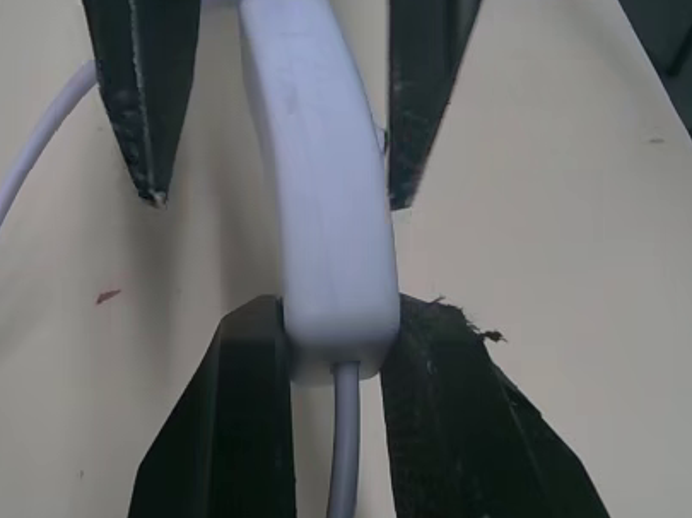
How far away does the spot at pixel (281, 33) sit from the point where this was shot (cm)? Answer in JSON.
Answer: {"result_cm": 9.2}
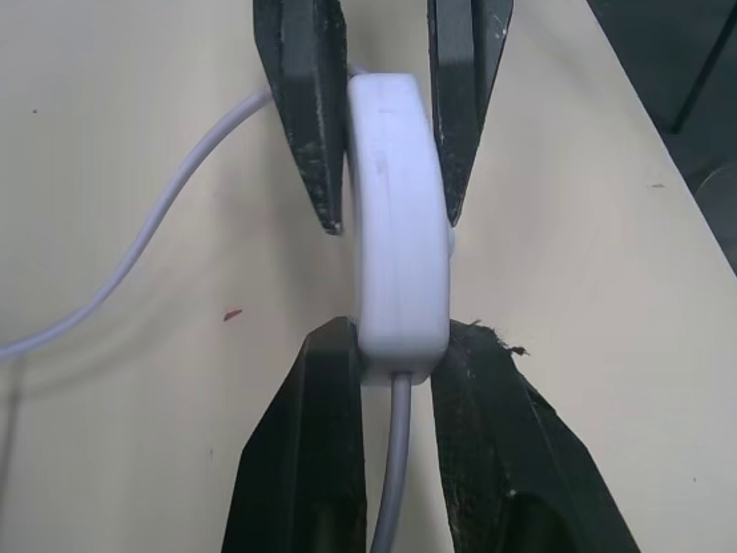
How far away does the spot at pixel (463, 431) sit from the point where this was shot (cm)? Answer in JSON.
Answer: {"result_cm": 7.4}
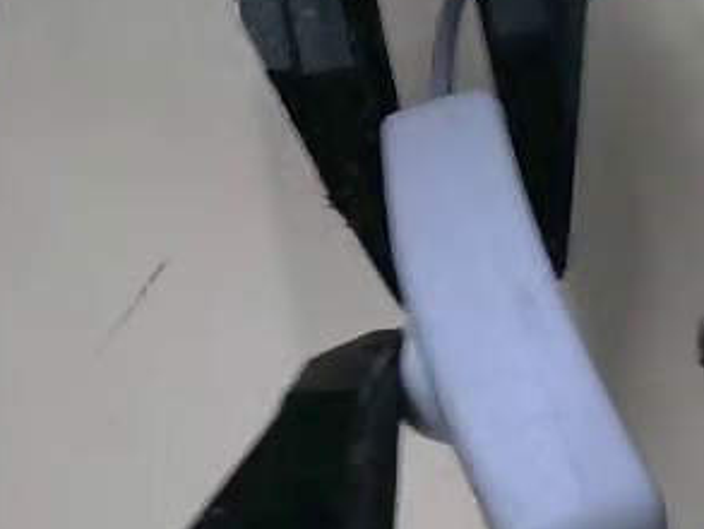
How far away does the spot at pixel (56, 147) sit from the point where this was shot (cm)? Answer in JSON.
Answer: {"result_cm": 23.5}
